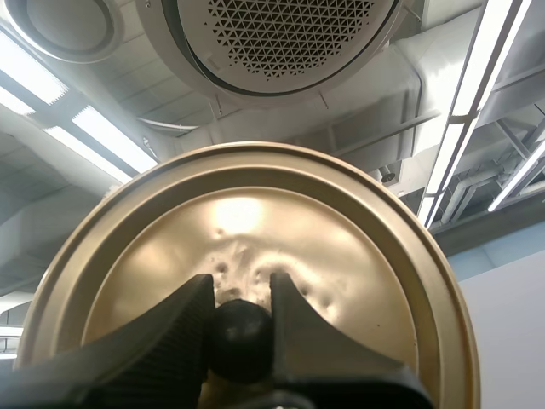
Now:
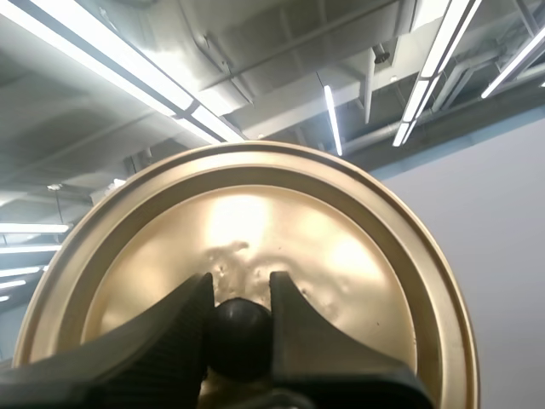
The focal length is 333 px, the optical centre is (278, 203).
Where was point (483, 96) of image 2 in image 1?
[489, 210]
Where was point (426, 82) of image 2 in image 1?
[431, 198]
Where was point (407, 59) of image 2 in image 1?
[412, 177]
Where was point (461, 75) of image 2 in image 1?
[465, 191]
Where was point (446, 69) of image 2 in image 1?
[450, 185]
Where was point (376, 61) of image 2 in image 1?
[383, 180]
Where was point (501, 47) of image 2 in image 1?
[499, 167]
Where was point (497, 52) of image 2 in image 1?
[496, 171]
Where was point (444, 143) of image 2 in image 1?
[457, 254]
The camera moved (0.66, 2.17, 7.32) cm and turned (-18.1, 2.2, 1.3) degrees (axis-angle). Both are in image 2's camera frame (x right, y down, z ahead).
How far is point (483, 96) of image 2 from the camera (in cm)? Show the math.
Match in image 1: (489, 210)
Lens distortion: small
Without the rotation = (489, 210) rotated by (18.1, -2.2, -1.3) degrees = (480, 98)
Parallax in x = 480 - 483 = -3 px, too small to triangulate
Depth by eye: about 477.4 cm
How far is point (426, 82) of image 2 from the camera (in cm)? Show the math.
Match in image 1: (431, 198)
Lens distortion: small
Without the rotation = (431, 198) rotated by (18.1, -2.2, -1.3) degrees = (423, 86)
Parallax in y = 86 - 82 = 4 px, too small to triangulate
Depth by eye: about 291.2 cm
